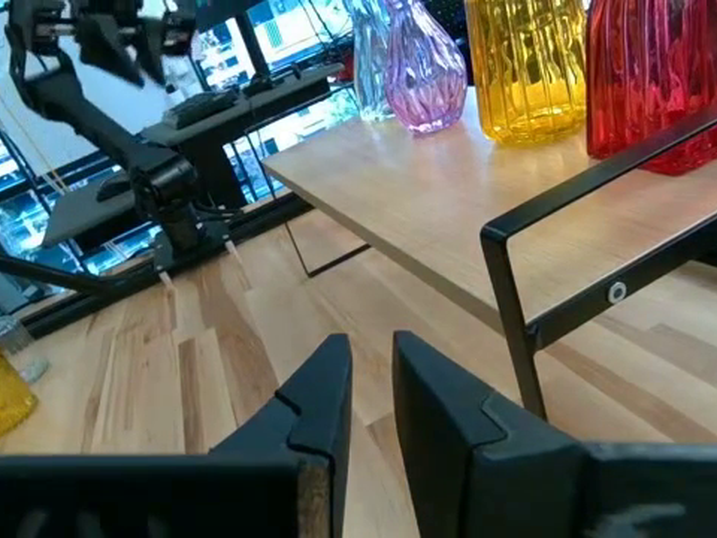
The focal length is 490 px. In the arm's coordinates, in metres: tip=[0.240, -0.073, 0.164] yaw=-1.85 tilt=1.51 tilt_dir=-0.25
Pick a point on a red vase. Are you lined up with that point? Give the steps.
Red vase: pixel (678, 51)
Where the gripper would land if lowered straight down: below the picture
Offset right in the picture ≈ 0.141 m
Offset up in the picture ≈ 0.115 m
Picture right, in the arm's axes = (cos(yaw), sin(yaw)) = (cos(-1.85), sin(-1.85)) = (-0.276, -0.961)
Picture up, in the arm's axes = (-sin(yaw), cos(yaw)) = (0.961, -0.276)
Move = offset right × picture right + offset up × picture up = 0.141 × (-0.276, -0.961) + 0.115 × (0.961, -0.276) = (0.072, -0.167) m
New position = tip + move = (0.240, -0.073) + (0.072, -0.167) = (0.312, -0.240) m
Distance to move = √(0.072² + (-0.167)²) = 0.182 m
Lined up (within 0.02 m)? 0.182 ≥ 0.02, so no
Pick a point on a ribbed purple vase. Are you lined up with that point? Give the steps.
Ribbed purple vase: pixel (426, 75)
Where the gripper would land if lowered straight down: below the picture
Offset right in the picture ≈ 0.074 m
Offset up in the picture ≈ 0.286 m
Picture right, in the arm's axes = (cos(yaw), sin(yaw)) = (cos(-1.85), sin(-1.85)) = (-0.276, -0.961)
Picture up, in the arm's axes = (-sin(yaw), cos(yaw)) = (0.961, -0.276)
Move = offset right × picture right + offset up × picture up = 0.074 × (-0.276, -0.961) + 0.286 × (0.961, -0.276) = (0.254, -0.150) m
New position = tip + move = (0.240, -0.073) + (0.254, -0.150) = (0.494, -0.223) m
Distance to move = √(0.254² + (-0.150)²) = 0.295 m
Lined up (within 0.02 m)? 0.295 ≥ 0.02, so no
